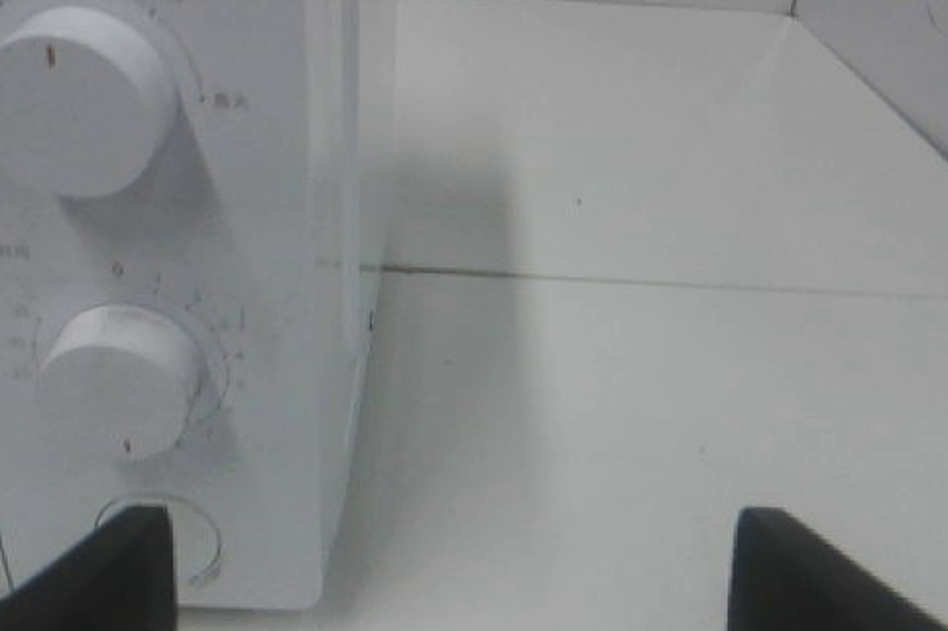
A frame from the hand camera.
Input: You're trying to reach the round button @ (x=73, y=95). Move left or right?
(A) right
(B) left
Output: B
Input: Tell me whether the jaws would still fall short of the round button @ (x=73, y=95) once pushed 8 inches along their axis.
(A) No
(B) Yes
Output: A
